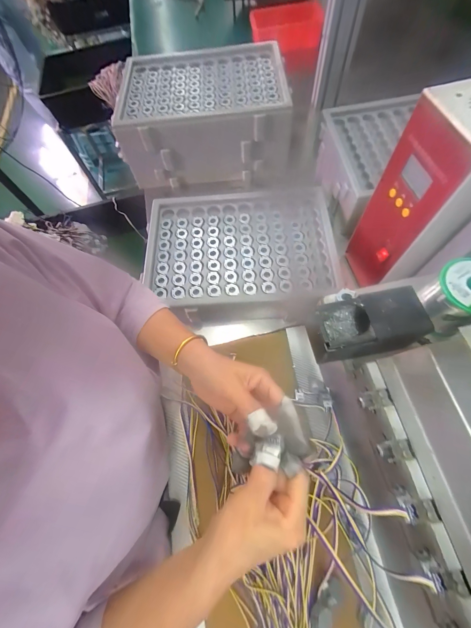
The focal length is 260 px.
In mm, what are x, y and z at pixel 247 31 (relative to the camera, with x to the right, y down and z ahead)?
(56, -1282, 1164)

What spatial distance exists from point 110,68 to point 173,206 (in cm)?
119.4

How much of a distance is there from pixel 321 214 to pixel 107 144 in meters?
2.17

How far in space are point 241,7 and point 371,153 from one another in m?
1.17

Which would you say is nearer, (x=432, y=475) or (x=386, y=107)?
(x=432, y=475)

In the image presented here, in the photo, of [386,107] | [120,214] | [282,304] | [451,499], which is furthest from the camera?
[120,214]

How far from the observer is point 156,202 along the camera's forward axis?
61.2 centimetres

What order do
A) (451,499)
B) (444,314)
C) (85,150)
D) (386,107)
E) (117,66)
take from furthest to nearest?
1. (85,150)
2. (117,66)
3. (386,107)
4. (444,314)
5. (451,499)

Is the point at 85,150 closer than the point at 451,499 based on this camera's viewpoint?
No

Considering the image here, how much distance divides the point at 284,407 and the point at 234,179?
63.5 cm

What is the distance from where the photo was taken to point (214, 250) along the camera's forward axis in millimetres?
552

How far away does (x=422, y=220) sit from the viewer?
342 mm

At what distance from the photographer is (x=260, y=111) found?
1.810 ft

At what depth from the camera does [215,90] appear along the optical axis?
61.7cm

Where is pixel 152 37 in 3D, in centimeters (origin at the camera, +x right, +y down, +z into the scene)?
(-50.5, -168.4, 156.5)

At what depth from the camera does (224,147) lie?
23.96 inches

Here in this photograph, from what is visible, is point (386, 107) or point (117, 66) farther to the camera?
point (117, 66)

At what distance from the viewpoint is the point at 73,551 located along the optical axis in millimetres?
184

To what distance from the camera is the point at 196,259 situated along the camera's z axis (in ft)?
1.79

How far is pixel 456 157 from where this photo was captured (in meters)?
0.28

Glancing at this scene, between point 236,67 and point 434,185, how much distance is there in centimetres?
64.2

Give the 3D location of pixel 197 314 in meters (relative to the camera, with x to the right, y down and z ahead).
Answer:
(-0.076, 0.000, 0.505)

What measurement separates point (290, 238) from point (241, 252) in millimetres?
111
